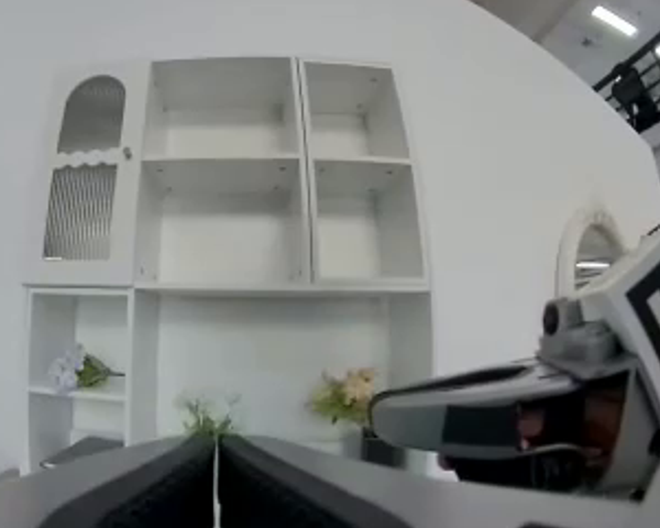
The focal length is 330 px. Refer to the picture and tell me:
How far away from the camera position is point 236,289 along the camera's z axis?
2.304 ft

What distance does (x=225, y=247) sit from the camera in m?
0.951

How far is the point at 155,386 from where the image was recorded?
804 millimetres

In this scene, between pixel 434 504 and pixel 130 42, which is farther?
pixel 130 42

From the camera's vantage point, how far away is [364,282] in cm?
78.4

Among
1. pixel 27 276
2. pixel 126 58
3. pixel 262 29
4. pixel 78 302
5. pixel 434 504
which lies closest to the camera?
pixel 434 504

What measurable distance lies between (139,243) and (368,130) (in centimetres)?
82.6

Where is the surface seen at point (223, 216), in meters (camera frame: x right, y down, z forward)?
(-0.316, -0.147, 0.965)

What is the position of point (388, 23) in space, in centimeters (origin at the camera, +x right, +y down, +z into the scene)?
(30.9, -101.7, 131.1)

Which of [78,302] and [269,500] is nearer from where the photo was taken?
[269,500]

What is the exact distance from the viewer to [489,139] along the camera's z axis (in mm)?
1309

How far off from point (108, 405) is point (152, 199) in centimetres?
63.5

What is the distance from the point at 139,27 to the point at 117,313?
3.770 ft

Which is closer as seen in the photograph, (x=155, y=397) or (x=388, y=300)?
(x=155, y=397)

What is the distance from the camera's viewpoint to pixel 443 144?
1237 millimetres

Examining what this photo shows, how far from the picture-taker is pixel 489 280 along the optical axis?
1.183 m

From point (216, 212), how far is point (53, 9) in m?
1.328

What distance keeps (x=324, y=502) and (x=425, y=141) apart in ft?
4.267

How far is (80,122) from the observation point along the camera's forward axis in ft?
2.159

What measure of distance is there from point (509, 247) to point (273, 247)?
2.806 feet

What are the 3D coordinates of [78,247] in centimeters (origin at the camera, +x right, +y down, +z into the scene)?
(-56.7, -4.2, 61.0)

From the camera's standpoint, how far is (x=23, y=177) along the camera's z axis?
0.806 metres

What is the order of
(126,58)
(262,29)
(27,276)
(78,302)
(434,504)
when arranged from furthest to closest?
(262,29) → (126,58) → (78,302) → (27,276) → (434,504)
